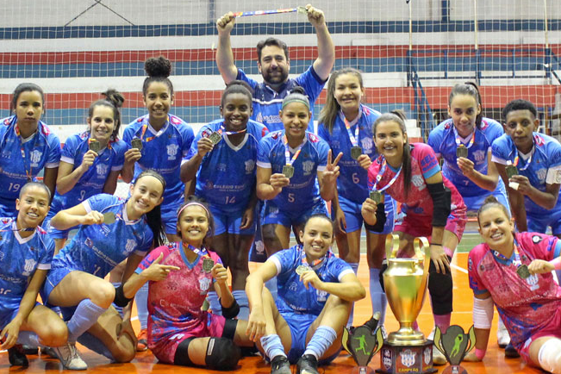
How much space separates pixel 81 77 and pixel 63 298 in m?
15.6

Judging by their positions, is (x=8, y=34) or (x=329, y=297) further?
(x=8, y=34)

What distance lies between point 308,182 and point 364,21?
1628 cm

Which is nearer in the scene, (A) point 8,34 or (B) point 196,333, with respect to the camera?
(B) point 196,333

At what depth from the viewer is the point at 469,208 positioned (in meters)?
6.17

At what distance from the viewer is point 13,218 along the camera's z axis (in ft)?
17.2

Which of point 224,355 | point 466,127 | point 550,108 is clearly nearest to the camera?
point 224,355

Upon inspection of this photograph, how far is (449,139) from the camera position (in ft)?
19.7

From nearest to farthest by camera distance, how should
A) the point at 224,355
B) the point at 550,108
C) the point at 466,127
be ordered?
the point at 224,355 < the point at 466,127 < the point at 550,108

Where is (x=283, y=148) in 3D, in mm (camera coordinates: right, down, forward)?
(20, -259, 5404)

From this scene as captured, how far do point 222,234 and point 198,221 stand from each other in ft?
2.09

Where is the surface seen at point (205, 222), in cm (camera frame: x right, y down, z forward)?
(-47, 22, 499)

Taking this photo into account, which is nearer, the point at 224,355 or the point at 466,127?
the point at 224,355

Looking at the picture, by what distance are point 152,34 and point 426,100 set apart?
727cm

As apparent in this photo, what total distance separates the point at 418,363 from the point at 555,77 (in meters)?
16.0

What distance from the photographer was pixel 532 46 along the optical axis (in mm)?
21024

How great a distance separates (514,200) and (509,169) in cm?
54

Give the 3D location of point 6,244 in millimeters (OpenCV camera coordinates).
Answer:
(-1695, 357, 4864)

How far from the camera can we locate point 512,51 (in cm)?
2097

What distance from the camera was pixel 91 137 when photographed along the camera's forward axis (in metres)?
5.61

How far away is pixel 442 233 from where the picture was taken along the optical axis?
17.4 feet

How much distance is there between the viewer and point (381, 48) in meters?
20.8

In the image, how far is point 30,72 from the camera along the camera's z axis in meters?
20.1
